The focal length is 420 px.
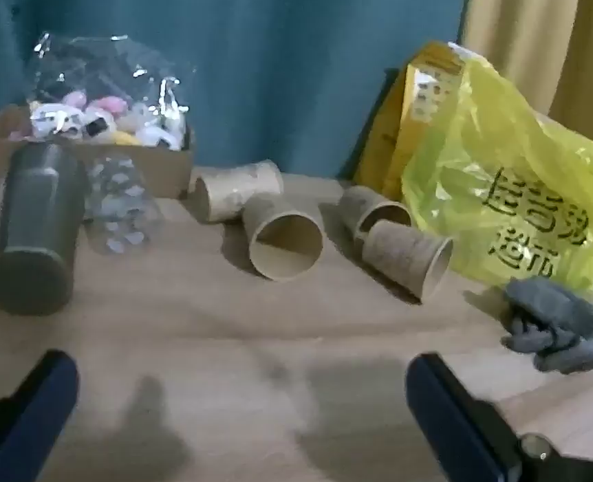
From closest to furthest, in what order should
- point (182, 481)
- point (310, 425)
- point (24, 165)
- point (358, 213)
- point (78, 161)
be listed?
point (182, 481) → point (310, 425) → point (24, 165) → point (78, 161) → point (358, 213)

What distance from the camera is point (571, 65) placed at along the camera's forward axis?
761 millimetres

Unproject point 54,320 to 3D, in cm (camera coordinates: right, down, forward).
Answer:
(-19.0, 6.4, 29.2)

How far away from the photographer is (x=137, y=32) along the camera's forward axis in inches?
19.21

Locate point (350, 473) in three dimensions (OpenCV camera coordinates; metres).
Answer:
(0.040, 0.153, 0.250)

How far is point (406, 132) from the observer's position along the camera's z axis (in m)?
0.599

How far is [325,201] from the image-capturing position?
62.5 centimetres

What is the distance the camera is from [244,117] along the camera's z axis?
0.626 meters

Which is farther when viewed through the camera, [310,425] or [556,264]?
[556,264]

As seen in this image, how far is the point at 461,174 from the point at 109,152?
43.4cm

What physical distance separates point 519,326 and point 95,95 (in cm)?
56.7

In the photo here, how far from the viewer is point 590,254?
0.466 metres

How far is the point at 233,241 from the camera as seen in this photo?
462mm

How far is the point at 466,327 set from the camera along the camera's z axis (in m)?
0.430

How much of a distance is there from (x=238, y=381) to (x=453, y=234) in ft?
1.180

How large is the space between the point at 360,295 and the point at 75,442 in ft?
1.001

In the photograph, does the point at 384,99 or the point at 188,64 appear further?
the point at 384,99

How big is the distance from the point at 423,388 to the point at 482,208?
481 millimetres

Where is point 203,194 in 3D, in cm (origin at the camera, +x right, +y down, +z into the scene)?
(-10.4, -5.2, 46.6)

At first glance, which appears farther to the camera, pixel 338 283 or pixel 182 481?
pixel 338 283

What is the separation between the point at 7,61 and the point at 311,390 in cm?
53.6

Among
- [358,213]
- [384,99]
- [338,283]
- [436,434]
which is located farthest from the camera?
[384,99]

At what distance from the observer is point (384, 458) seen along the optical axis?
267 mm
